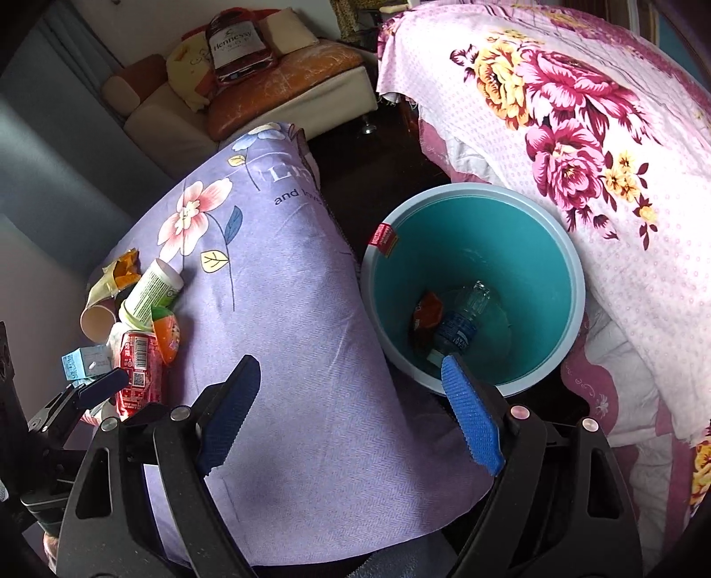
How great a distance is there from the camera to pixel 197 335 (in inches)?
9.85

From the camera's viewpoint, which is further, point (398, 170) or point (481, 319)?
point (398, 170)

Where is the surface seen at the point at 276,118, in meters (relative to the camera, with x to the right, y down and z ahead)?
(-0.263, -0.598, 0.815)

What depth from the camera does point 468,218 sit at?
31.5 cm

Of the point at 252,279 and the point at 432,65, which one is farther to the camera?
the point at 432,65

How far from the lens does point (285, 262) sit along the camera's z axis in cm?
24.9

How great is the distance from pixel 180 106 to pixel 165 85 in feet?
0.576

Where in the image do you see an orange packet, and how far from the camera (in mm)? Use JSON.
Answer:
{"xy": [427, 311], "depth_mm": 389}

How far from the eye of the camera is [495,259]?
36.0 cm

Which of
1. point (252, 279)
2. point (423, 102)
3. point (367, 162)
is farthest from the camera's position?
point (367, 162)

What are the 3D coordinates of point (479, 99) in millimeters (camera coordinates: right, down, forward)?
(186, -270, 295)

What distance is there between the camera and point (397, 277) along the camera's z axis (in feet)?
1.110

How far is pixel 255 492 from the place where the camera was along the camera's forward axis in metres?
0.165

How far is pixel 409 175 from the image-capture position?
0.935m

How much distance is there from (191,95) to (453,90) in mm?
1125

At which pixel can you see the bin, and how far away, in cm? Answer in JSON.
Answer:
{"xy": [573, 267], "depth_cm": 20.4}

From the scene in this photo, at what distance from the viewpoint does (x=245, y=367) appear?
102 mm

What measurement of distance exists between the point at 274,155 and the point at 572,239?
1.321 ft

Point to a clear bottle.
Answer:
(462,320)

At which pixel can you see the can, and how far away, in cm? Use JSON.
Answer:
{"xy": [138, 369], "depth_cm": 20.4}

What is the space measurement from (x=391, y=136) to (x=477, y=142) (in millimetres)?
792
